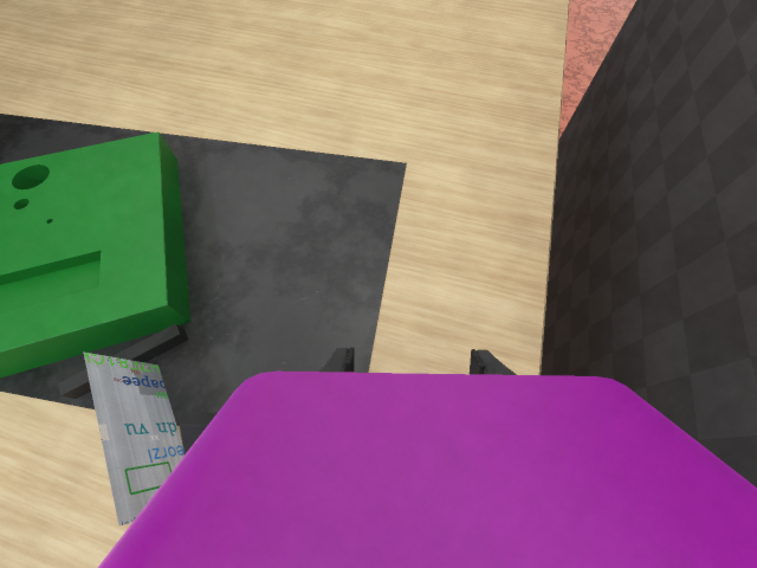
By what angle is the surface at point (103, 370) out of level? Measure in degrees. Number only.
77

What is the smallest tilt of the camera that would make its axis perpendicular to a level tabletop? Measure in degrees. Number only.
28

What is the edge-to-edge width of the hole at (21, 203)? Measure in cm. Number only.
1.1

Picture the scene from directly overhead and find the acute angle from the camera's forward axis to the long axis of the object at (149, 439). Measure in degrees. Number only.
31

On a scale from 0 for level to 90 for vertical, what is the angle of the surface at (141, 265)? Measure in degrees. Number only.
0

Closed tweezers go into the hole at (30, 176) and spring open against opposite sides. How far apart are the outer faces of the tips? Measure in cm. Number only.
2.9

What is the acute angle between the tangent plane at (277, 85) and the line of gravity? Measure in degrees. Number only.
90

